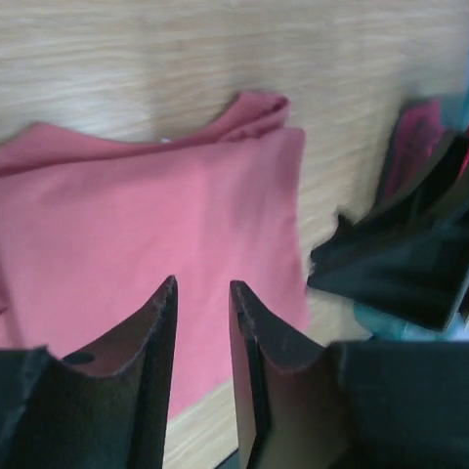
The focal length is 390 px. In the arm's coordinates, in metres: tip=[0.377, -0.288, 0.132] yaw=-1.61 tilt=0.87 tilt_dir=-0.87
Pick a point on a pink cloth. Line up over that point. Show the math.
Pink cloth: at (60, 232)
Going straight down, the gripper lands at: (79, 217)
Offset right in the image ~ -0.013 m
Offset up in the image ~ -0.007 m
Image right, in the arm's axes = (cos(yaw), sin(yaw)) = (cos(-1.61), sin(-1.61)) = (-0.039, -0.999)
Image up, in the arm's axes = (-sin(yaw), cos(yaw)) = (0.999, -0.039)
Move = offset right * image right + offset up * image up = -0.013 * (-0.039, -0.999) + (-0.007) * (0.999, -0.039) = (-0.006, 0.013) m
Goal = tip + move = (0.377, -0.288) + (-0.006, 0.013) = (0.371, -0.275) m
Length of the move = sqrt((-0.006)**2 + 0.013**2) = 0.014 m
Already lined up (within 0.02 m)? 0.014 < 0.02, so yes
